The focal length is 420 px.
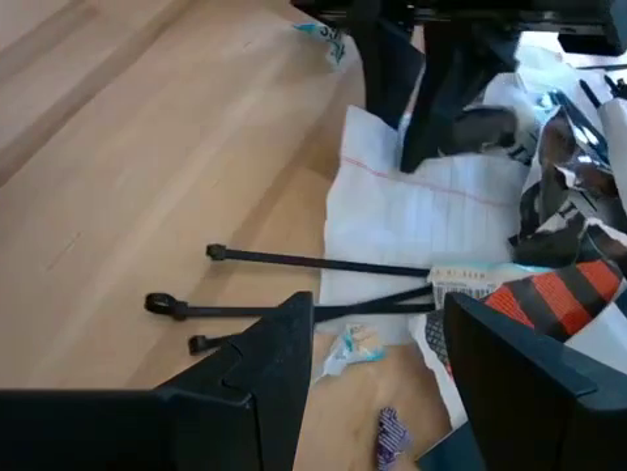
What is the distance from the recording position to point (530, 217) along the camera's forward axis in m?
0.247

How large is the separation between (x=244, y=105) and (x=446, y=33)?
0.119m

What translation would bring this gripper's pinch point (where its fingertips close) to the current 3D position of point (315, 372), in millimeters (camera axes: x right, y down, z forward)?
(-13, 43, 87)

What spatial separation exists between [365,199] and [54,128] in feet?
0.550

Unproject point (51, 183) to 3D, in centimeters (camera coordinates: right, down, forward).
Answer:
(-12.6, -2.5, 20.7)

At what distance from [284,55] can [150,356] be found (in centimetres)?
20.2

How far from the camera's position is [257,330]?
81 mm

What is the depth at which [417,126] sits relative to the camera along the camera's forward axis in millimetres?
235

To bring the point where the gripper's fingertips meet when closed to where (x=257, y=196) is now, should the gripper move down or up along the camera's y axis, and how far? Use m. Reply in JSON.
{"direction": "up", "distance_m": 0.041}

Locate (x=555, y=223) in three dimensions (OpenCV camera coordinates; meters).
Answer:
(0.137, -0.007, 0.233)

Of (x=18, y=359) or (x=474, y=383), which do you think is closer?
(x=474, y=383)

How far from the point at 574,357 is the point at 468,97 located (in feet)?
0.632

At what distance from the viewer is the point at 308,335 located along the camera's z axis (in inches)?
3.64

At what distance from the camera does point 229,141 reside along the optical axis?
0.788 ft

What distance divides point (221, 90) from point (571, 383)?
0.242m

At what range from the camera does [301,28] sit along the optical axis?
0.295 m

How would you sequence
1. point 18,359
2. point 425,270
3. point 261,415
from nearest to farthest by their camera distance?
point 261,415
point 18,359
point 425,270

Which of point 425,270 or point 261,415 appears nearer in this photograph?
point 261,415

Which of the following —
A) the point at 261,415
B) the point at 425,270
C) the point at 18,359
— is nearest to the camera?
the point at 261,415

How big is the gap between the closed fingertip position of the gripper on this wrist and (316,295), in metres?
0.105

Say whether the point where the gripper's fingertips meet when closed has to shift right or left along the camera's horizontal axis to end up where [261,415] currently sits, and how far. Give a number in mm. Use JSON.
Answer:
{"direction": "left", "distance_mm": 21}

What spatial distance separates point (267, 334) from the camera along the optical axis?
0.079 meters

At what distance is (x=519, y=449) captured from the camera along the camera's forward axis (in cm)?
5.9

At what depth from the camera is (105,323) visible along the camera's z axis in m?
0.185

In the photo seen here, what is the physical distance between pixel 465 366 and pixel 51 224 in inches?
7.68

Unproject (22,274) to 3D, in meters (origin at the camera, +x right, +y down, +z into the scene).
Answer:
(-0.126, 0.017, 0.186)
